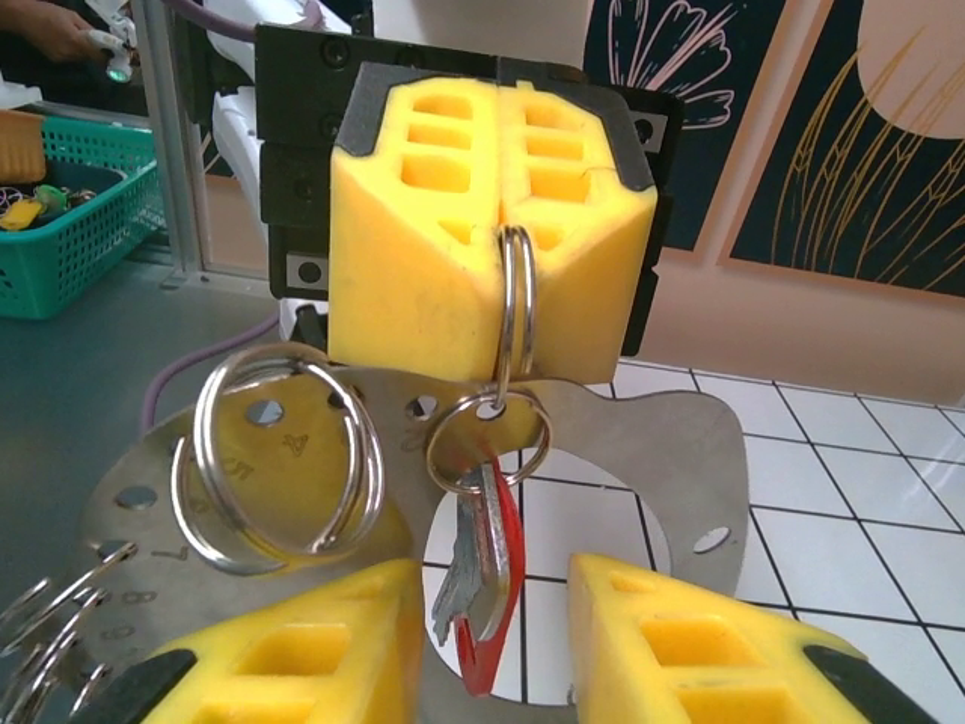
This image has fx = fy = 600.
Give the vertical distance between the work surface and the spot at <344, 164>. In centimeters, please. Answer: Around 32.7cm.
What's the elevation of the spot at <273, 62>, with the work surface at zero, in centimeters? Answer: Around 32.9cm.
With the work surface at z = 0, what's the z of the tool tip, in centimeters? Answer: Around 27.4cm.
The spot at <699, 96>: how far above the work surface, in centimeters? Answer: Around 27.0cm.
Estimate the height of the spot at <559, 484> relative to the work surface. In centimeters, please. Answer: Around 0.0cm.
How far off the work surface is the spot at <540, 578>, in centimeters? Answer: Around 0.0cm.
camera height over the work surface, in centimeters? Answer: Around 35.4cm.
